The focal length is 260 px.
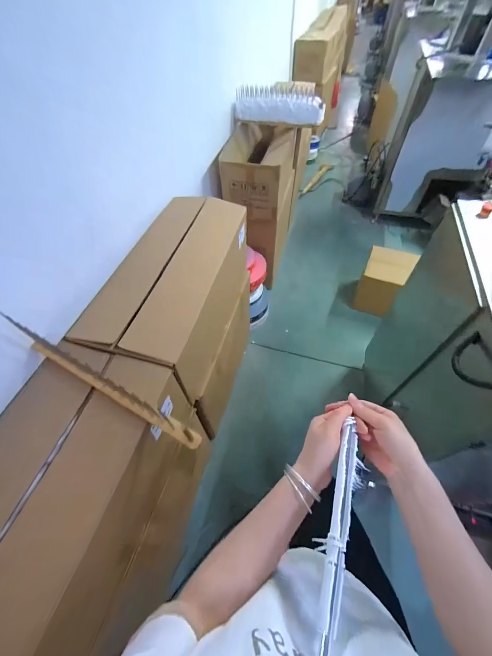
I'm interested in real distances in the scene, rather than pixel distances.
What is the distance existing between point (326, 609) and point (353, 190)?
2.673 meters

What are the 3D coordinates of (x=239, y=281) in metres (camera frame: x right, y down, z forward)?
(-0.026, -0.188, 1.079)

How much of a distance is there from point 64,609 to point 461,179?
2776 mm

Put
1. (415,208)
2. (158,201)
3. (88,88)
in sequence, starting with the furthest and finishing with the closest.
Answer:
(415,208)
(158,201)
(88,88)

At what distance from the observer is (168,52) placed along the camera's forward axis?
1.112m

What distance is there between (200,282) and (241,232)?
358mm

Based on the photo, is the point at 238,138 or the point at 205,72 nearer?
the point at 205,72

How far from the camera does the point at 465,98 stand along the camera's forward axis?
163.2 cm

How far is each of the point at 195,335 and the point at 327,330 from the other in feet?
3.609

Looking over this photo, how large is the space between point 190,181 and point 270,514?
1.497 metres

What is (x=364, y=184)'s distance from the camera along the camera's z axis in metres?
2.201

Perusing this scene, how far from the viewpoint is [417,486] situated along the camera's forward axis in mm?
332

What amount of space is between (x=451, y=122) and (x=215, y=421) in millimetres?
2364

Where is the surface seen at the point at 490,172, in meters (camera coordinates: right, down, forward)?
(1.668, -1.065, 1.806)

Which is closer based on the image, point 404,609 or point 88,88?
point 404,609

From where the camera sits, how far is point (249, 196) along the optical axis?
1.367 metres

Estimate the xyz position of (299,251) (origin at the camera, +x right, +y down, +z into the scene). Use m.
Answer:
(0.427, -0.606, 2.101)

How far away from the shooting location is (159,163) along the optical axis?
47.41 inches

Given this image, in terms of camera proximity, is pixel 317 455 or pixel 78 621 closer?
pixel 317 455

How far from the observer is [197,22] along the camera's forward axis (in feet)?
3.846

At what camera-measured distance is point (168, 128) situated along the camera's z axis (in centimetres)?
120.9

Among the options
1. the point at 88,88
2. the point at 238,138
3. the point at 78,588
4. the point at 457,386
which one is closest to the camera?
the point at 78,588

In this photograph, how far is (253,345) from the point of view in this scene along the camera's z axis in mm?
1623
